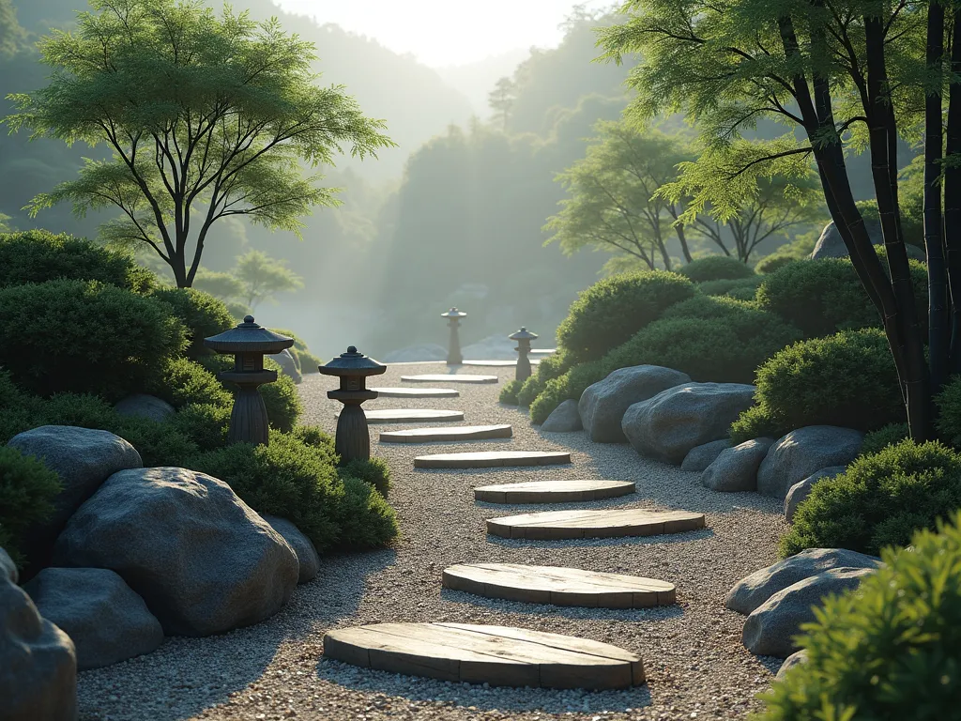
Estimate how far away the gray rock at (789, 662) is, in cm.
387.5
